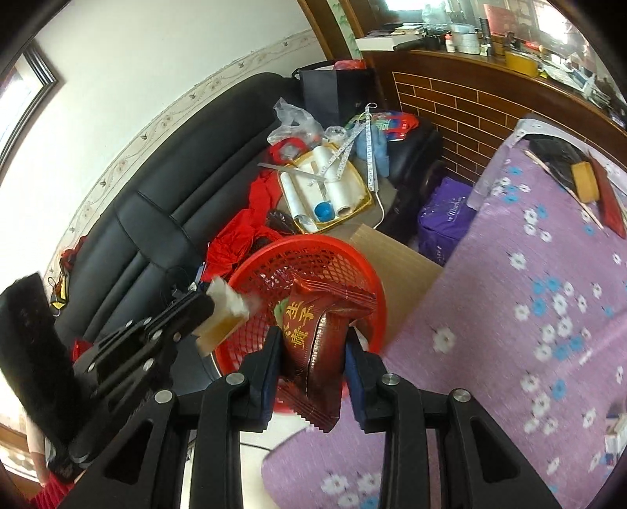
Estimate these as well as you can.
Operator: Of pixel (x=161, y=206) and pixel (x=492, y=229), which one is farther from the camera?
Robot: Pixel (x=161, y=206).
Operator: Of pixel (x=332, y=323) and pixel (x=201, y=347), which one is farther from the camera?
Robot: Pixel (x=201, y=347).
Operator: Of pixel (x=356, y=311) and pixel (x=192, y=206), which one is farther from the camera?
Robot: Pixel (x=192, y=206).
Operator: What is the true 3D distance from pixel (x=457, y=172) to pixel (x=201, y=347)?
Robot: 110.2 cm.
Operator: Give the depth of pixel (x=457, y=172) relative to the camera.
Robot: 83.7 cm.
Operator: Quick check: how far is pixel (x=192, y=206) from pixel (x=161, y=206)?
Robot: 14.1 cm.
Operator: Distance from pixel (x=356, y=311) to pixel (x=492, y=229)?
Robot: 25.8 cm.
